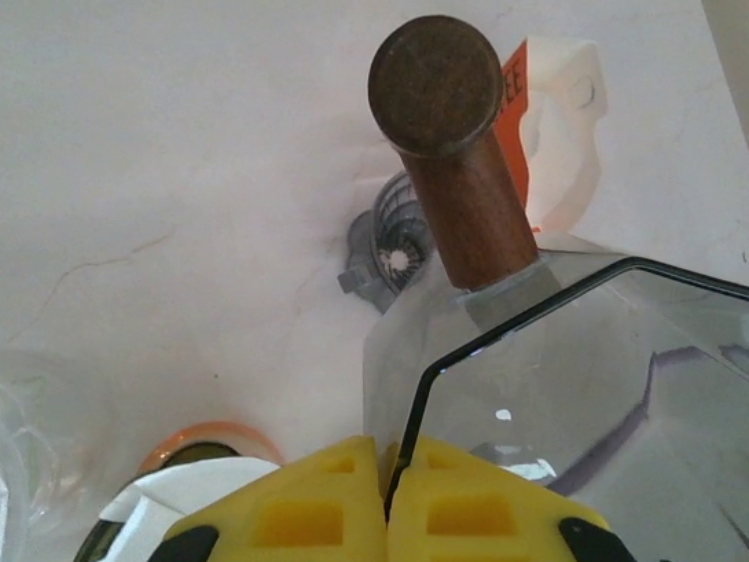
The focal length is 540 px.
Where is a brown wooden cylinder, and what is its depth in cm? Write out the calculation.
Location: (436, 70)
Edges: (406, 23), (520, 269)
Apparent size = sqrt((520 - 406)^2 + (269 - 23)^2) = 271 px
True size: about 4.4 cm
Distance from the camera = focal length * true size / apparent size = 540 * 4.4 / 271 = 8.8 cm
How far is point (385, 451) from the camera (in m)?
0.084
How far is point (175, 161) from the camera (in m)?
0.394
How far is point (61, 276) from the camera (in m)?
0.356
